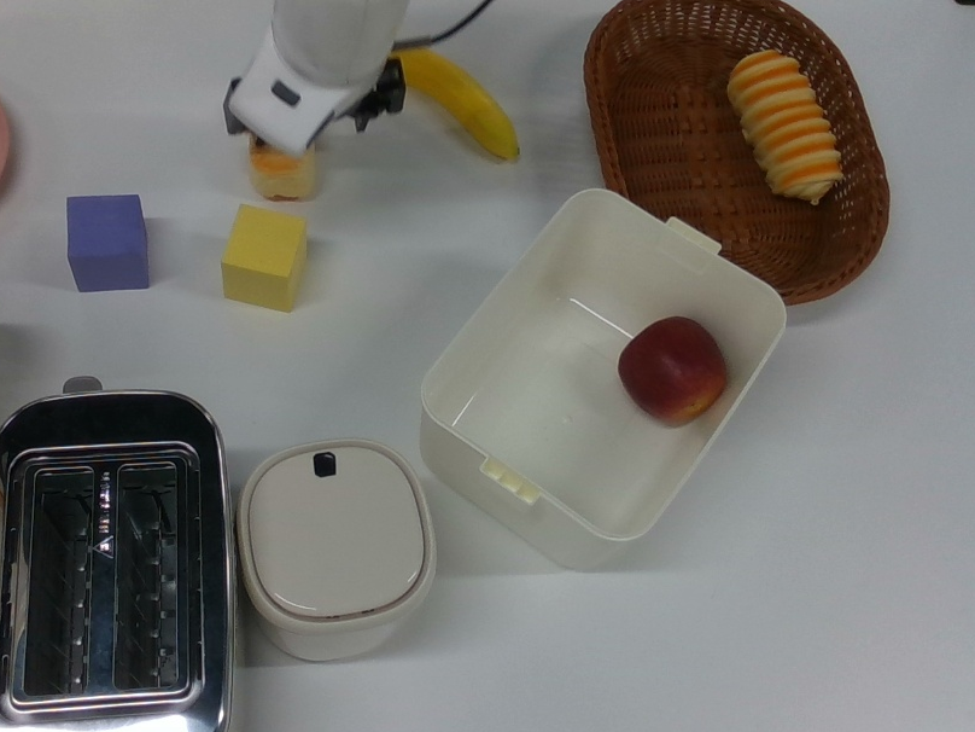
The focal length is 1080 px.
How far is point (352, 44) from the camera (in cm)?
69.2
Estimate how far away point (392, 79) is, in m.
0.878
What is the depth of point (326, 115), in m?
0.765
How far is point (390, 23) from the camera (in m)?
0.685
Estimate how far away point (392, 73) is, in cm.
87.9
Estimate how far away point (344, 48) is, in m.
0.699
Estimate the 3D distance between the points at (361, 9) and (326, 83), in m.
0.110
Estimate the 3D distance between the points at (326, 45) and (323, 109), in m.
0.070
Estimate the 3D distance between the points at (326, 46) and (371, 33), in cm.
3.3
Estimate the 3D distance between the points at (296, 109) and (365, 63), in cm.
5.9
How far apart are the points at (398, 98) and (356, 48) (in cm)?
20.4
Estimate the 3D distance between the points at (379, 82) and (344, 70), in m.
0.145
